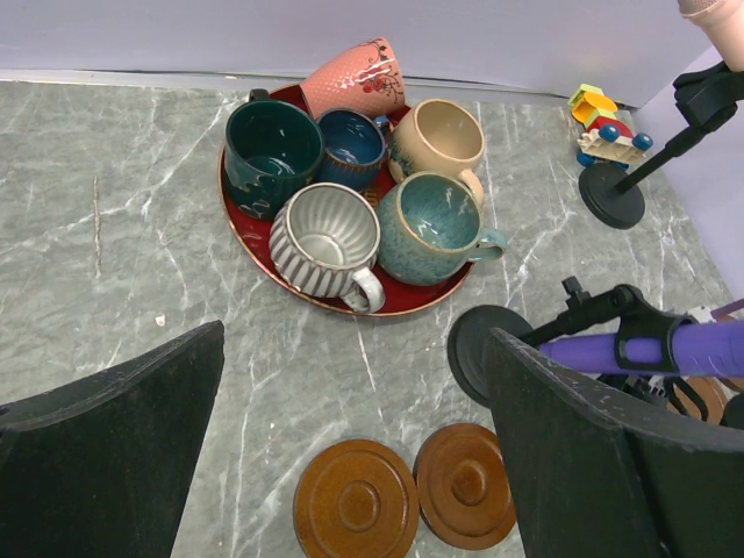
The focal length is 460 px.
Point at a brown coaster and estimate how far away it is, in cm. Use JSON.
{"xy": [355, 496], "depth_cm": 38.5}
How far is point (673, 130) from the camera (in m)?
0.77
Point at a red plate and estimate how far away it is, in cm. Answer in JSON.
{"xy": [403, 299], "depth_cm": 47.5}
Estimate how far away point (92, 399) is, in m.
0.09
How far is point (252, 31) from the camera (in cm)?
51.4
